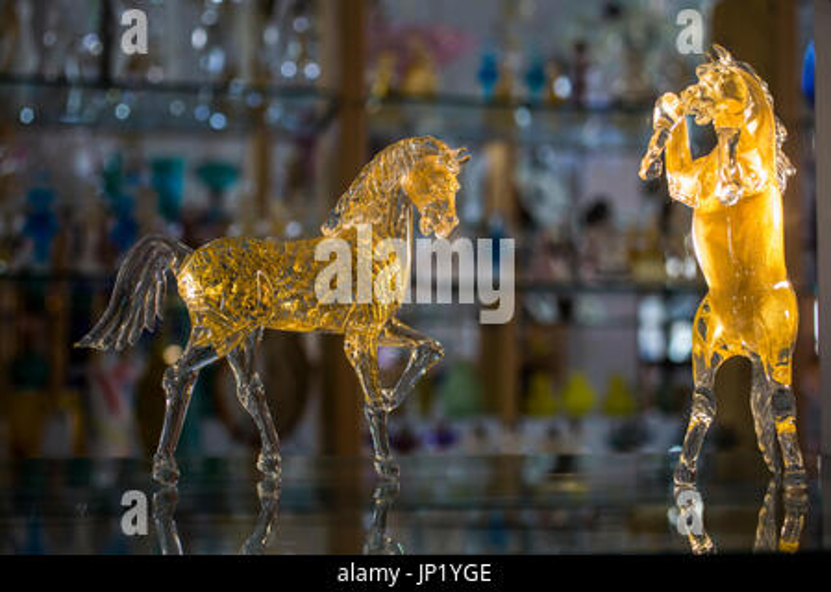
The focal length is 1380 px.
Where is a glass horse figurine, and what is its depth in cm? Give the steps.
Position in the image: (733, 250)
Edges: (715, 47), (785, 483)
Size in pixels = sqrt((785 - 715)**2 + (483 - 47)**2) = 442 px
Physical size ~ 29.5 cm
Depth = focal length * physical size / size in pixels = 1380 * 29.5 / 442 = 92.1 cm
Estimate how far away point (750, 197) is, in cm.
92.2
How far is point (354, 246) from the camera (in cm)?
93.0
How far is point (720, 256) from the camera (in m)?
0.926
